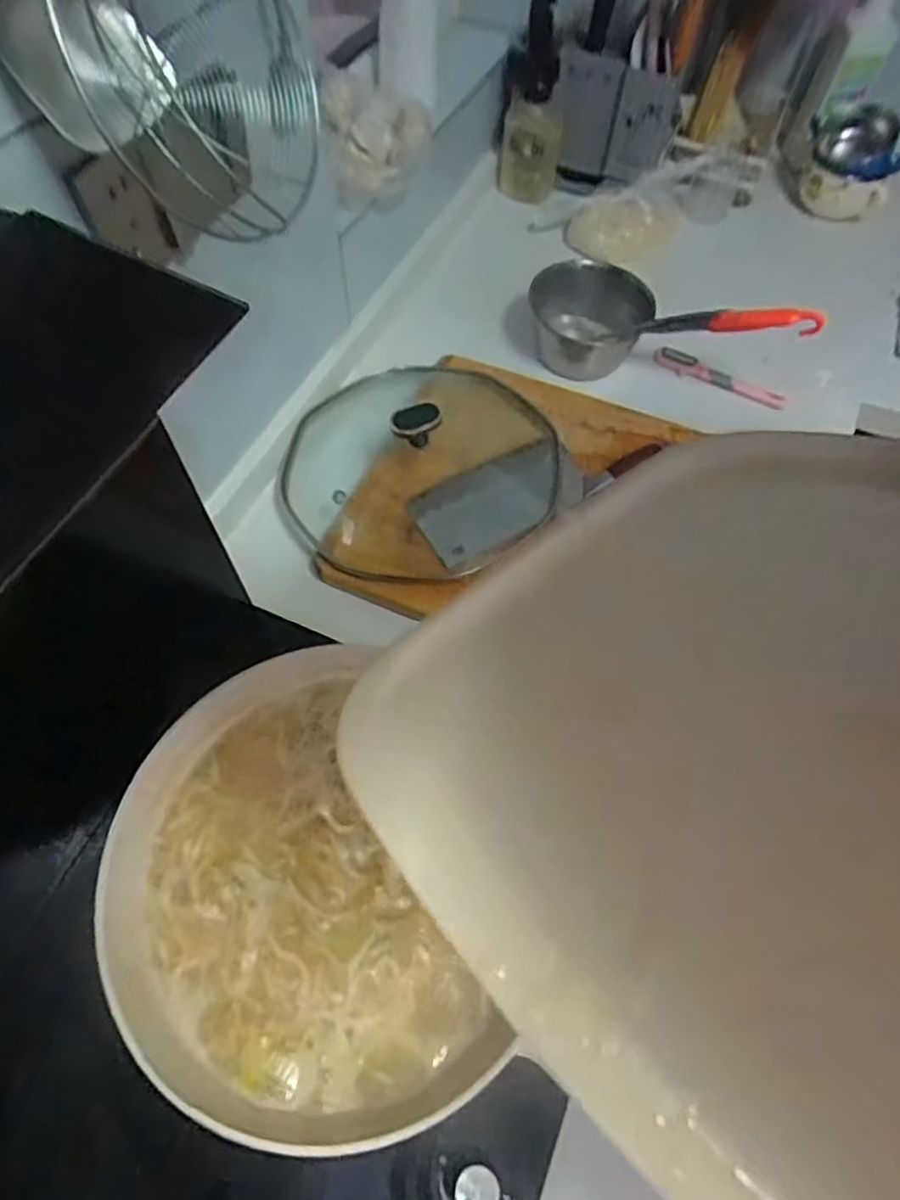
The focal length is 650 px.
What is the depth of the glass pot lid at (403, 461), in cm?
72.1
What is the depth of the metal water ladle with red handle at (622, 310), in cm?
77.2
